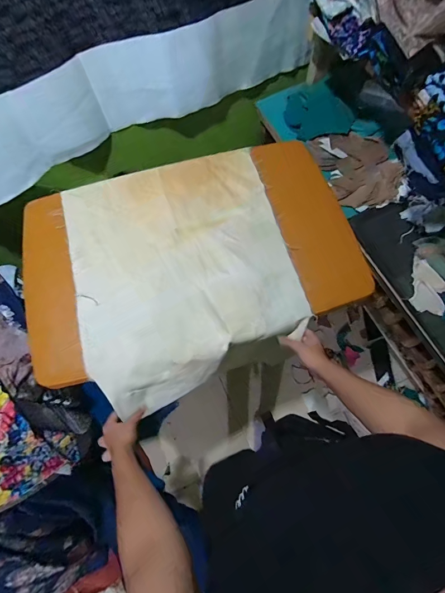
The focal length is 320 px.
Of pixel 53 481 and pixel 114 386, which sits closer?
pixel 114 386

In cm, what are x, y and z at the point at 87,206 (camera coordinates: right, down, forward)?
(-33.4, -22.4, 78.3)

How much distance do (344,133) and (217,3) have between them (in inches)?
18.80

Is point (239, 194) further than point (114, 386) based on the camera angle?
Yes

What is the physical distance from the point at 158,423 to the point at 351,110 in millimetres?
1307

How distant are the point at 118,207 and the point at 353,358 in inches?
43.98

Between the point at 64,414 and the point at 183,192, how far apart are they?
651mm

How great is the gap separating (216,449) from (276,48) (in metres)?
1.421

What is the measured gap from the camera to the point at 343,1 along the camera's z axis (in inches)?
26.77

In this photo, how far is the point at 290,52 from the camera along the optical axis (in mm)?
1018

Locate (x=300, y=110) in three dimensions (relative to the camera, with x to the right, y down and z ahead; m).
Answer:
(0.246, -0.590, 1.003)

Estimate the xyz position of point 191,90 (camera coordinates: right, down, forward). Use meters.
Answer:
(-0.094, -0.630, 0.964)

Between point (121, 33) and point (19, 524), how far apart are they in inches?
46.78

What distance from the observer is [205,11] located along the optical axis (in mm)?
793

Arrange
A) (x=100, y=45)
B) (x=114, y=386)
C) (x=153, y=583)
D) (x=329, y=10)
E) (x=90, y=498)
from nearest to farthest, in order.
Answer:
(x=153, y=583) → (x=114, y=386) → (x=329, y=10) → (x=100, y=45) → (x=90, y=498)

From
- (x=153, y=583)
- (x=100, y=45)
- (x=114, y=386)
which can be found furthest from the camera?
(x=100, y=45)

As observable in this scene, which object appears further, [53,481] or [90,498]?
[90,498]

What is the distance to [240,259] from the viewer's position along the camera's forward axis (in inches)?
28.62

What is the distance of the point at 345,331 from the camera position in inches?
54.36

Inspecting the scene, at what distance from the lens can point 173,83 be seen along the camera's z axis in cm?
93.0

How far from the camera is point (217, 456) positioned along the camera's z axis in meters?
1.244

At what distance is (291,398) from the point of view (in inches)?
50.44

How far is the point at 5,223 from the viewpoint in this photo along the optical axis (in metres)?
1.084
